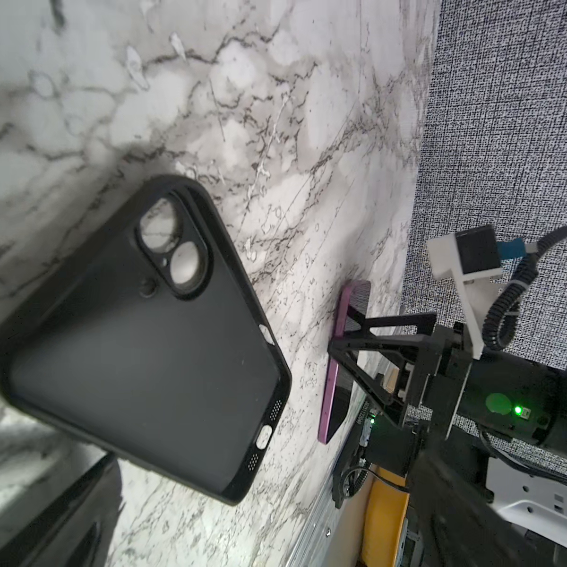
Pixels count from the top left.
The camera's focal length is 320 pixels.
### Where along the depth axis is the phone case seen at (x=142, y=353), counting from the camera?
10.8 cm

### The phone case seen at (x=142, y=353): does the gripper go up or down in its camera picture to point straight at it?
Up

### To get my fingers lined up with the phone case seen at (x=142, y=353), which way and how far do I move sideways?
Left 4.0 cm

